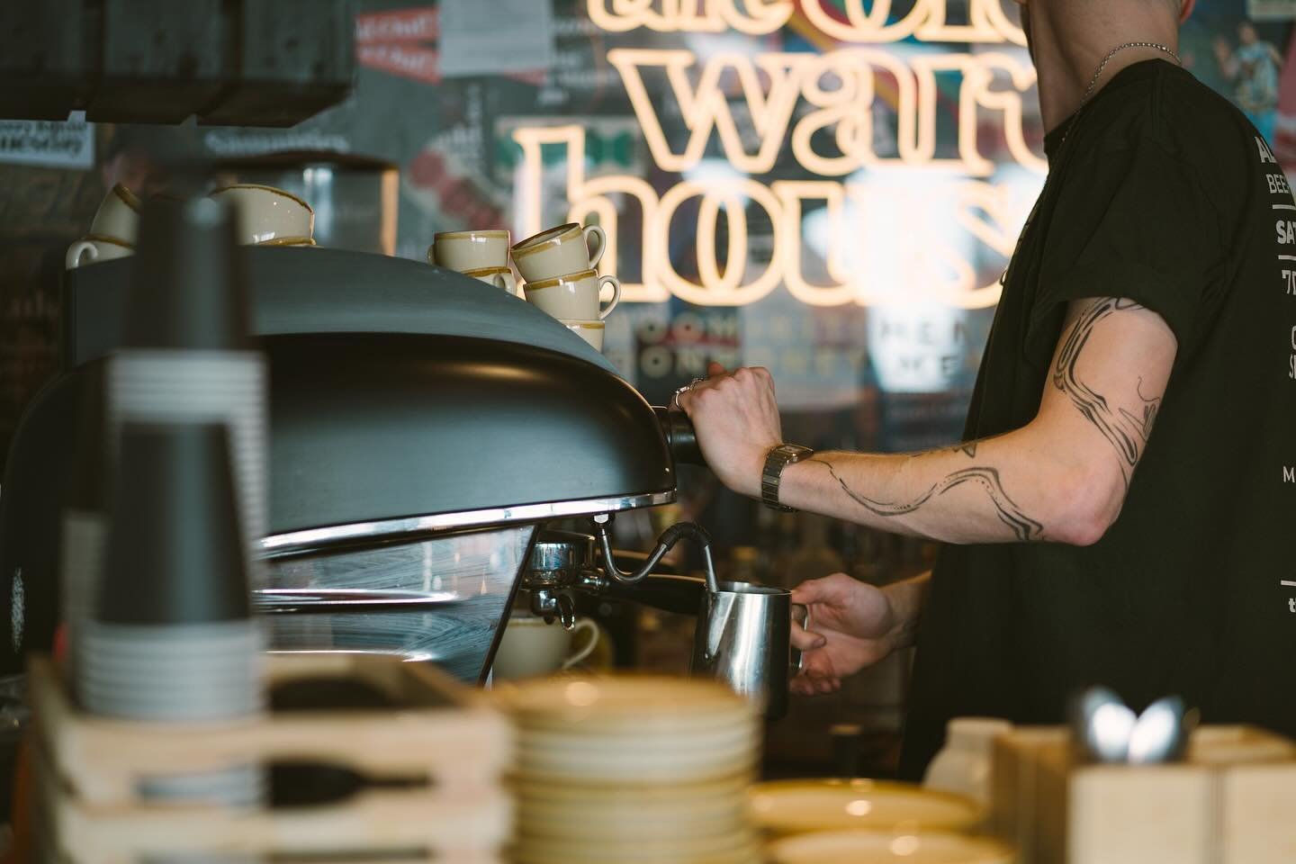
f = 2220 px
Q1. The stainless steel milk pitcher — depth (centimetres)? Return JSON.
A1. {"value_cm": 175}

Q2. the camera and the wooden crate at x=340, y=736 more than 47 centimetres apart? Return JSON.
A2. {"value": true}

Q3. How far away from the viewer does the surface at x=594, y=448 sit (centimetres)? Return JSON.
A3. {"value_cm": 167}

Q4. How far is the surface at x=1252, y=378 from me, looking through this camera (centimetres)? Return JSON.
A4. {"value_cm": 196}

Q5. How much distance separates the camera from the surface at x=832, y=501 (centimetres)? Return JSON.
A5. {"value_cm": 191}

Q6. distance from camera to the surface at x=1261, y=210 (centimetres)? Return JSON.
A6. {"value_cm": 194}

